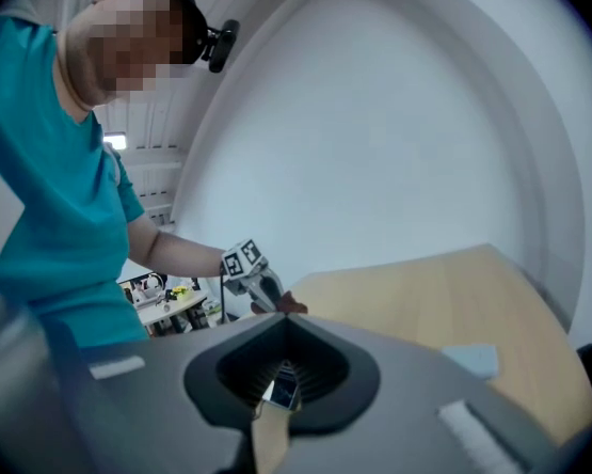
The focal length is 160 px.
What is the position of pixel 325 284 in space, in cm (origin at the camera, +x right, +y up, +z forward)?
(15.5, -24.4, 80.8)

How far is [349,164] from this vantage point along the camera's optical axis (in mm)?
745

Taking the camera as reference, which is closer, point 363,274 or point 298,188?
point 363,274

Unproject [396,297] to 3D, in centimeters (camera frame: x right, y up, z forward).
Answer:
(34.1, -20.2, 48.4)

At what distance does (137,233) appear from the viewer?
30.1 cm

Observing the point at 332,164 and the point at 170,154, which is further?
the point at 170,154

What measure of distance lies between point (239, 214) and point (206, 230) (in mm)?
848

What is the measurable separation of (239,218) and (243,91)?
1.086 m

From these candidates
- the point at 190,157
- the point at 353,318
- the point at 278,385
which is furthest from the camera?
the point at 190,157

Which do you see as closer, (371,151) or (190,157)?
(371,151)

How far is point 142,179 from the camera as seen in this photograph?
207.8 centimetres

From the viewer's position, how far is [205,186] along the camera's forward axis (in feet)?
5.468

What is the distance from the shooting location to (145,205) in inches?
100.22

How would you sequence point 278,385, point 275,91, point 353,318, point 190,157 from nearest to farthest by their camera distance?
point 278,385 < point 353,318 < point 275,91 < point 190,157

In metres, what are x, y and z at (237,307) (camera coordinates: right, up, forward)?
(-0.859, -1.055, 2.173)

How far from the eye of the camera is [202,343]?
2.32 inches

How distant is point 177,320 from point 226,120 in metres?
1.971

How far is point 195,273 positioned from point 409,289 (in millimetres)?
678

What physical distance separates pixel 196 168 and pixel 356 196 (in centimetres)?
193.6

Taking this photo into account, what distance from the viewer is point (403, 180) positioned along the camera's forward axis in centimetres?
62.2

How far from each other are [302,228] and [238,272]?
70.9 centimetres

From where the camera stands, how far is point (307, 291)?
31.12 inches

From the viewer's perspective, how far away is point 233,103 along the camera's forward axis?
42.83 inches
